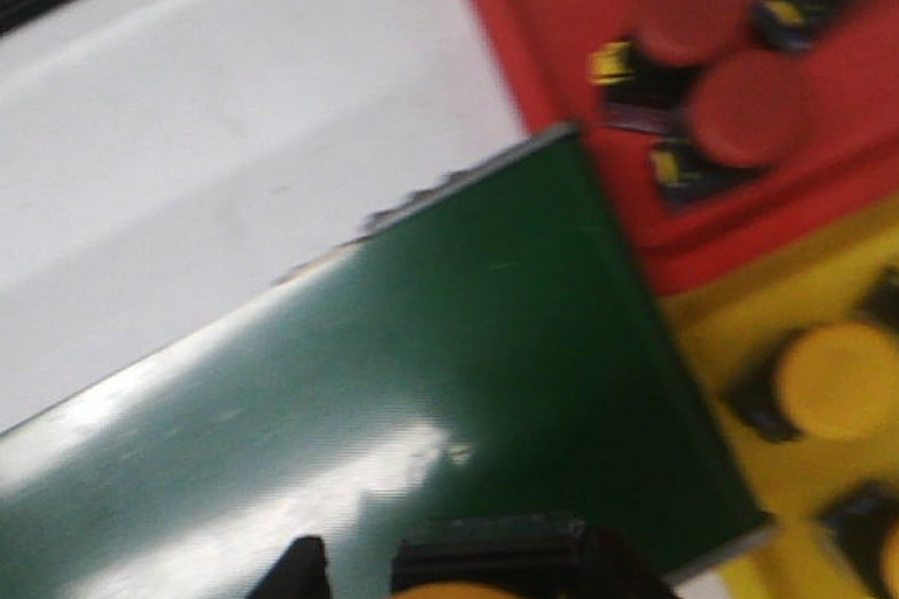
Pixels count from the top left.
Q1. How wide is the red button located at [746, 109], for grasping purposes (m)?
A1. Somewhere near 0.038 metres.

